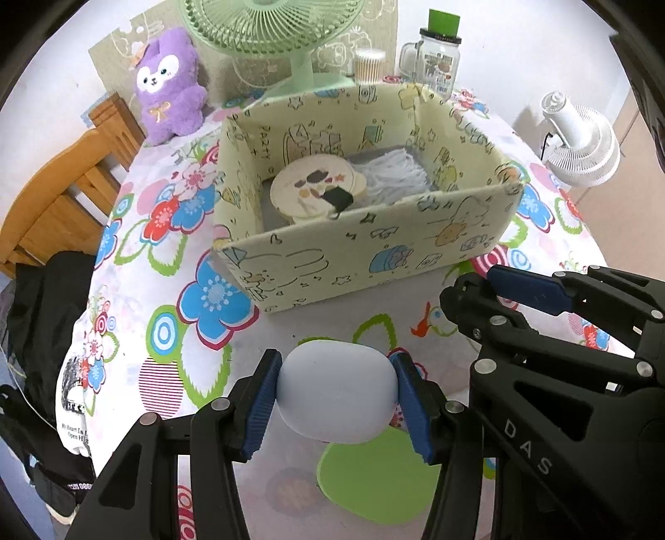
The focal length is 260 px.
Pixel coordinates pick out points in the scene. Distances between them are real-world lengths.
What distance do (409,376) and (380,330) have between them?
0.099 m

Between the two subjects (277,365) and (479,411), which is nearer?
(479,411)

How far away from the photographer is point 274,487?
0.484ft

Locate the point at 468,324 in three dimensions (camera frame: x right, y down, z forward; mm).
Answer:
(57, 15, 99)

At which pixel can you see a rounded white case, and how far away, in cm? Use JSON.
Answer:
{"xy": [336, 391], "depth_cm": 10.0}

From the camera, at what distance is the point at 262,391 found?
86mm

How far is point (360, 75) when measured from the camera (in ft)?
1.127

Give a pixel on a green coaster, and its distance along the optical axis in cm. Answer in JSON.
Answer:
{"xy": [378, 477], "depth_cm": 14.3}

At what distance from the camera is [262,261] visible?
12.6 centimetres

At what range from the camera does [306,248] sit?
0.126 m

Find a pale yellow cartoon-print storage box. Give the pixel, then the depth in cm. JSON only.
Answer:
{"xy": [374, 249], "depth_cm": 14.2}

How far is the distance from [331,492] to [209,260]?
0.746 feet

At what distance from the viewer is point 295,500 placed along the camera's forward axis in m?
0.143

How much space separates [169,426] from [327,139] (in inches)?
9.77

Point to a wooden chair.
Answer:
(54, 191)

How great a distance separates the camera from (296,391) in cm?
10.0

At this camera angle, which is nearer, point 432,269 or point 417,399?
point 417,399

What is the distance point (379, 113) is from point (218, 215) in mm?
185

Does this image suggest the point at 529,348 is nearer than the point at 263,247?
Yes

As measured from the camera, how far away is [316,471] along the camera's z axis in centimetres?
15.3

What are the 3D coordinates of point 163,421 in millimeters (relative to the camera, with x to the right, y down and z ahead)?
(-59, 45, 65)
